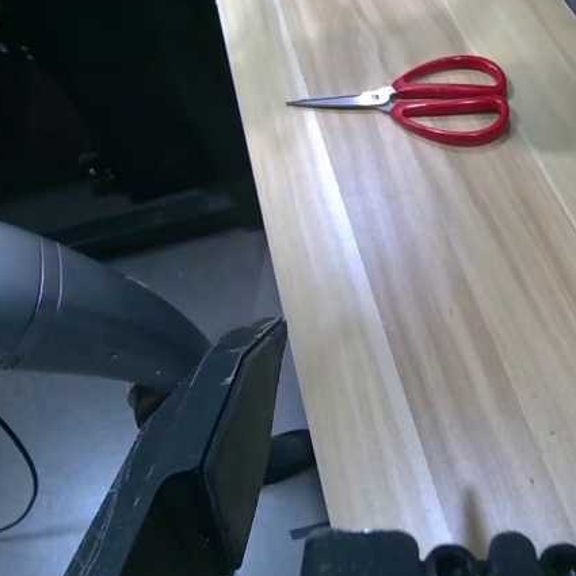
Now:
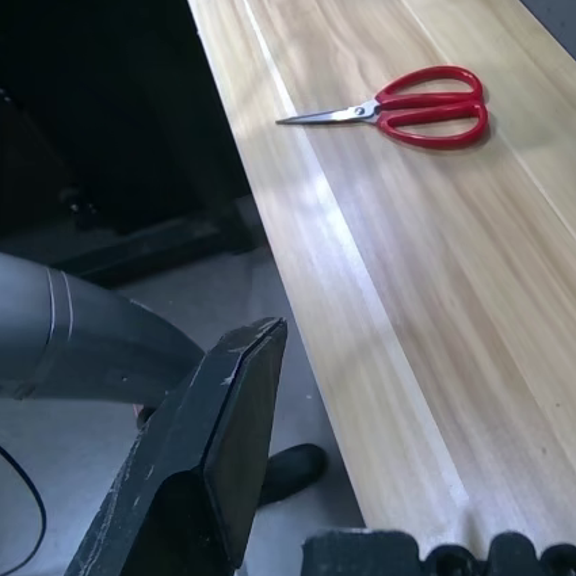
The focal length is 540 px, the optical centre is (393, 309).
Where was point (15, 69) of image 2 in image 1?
[38, 27]
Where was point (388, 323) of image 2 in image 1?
[380, 326]
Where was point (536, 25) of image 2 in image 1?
[571, 18]
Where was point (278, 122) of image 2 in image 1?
[288, 104]
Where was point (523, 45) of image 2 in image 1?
[555, 39]
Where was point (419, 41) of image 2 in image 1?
[445, 27]
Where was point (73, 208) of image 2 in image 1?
[91, 172]
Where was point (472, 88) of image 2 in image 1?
[496, 82]
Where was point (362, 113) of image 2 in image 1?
[377, 100]
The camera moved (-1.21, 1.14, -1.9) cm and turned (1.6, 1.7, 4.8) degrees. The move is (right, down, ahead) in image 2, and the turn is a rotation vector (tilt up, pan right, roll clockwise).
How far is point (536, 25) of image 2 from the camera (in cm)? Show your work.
In image 1: (571, 18)
Lens distortion: small
Corrected for the turn = (571, 18) rotated by (-1.6, -1.7, -4.8) degrees = (527, 27)
Parallax in x = 527 - 536 = -9 px, too small to triangulate
Depth ≈ 49.3 cm
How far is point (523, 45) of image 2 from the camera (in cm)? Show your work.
In image 1: (555, 39)
Lens distortion: small
Corrected for the turn = (555, 39) rotated by (-1.6, -1.7, -4.8) degrees = (514, 48)
Parallax in x = 514 - 523 = -9 px, too small to triangulate
Depth ≈ 47.9 cm
